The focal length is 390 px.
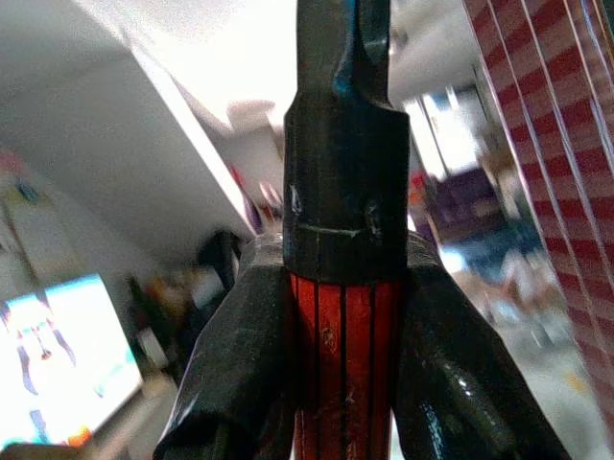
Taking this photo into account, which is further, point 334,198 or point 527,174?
point 527,174

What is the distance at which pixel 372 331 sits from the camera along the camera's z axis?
0.067 meters

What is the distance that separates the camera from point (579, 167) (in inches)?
15.86

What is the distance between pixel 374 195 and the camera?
0.063m

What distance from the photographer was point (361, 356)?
6.9 cm

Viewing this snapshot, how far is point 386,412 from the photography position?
2.91 inches

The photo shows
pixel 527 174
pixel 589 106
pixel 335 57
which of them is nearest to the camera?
pixel 335 57

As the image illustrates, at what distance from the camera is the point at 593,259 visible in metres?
0.429

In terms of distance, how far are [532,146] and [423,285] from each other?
48.4 centimetres

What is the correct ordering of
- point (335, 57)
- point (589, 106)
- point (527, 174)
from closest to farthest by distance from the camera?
point (335, 57)
point (589, 106)
point (527, 174)

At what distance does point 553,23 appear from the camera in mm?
378

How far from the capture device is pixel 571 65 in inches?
14.66

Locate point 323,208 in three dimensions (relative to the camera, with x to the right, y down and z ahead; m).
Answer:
(0.002, -0.004, 0.063)

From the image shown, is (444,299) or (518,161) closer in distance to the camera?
(444,299)

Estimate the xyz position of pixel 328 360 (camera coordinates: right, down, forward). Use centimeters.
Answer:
(0.3, 2.3, 7.0)

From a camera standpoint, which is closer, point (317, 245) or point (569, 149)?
point (317, 245)

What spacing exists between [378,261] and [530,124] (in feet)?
1.585

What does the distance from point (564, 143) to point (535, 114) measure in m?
0.051

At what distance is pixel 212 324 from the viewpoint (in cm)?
6.4

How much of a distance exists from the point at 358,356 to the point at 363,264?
17 millimetres

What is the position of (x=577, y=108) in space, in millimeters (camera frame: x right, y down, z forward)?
(262, -119, 380)
